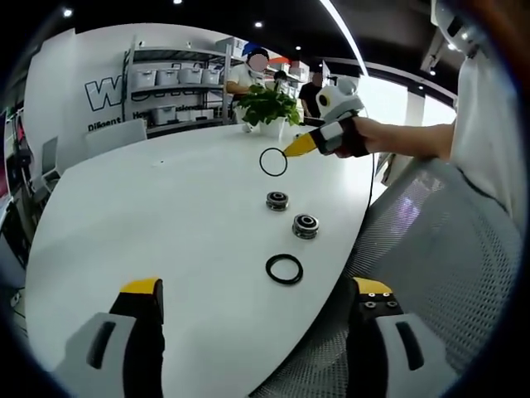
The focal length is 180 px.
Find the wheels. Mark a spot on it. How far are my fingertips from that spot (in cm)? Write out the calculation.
Where the fingertips would meet: pixel (266, 284), depth ≈ 11.6 cm
Wheels: pixel (277, 200), depth ≈ 31.8 cm
Ahead = object depth - fingertip depth = 31.8 - 11.6 = 20.2 cm
Right of the fingertips ≈ 2.6 cm
Down from the fingertips ≈ -6.3 cm
Straight-line distance = sqrt(ahead^2 + right^2 + down^2) = sqrt(20.2^2 + 2.6^2 + (-6.3)^2) = 21.3 cm
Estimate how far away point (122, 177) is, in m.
0.411
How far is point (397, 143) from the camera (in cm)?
22.5
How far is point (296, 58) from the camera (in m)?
3.581
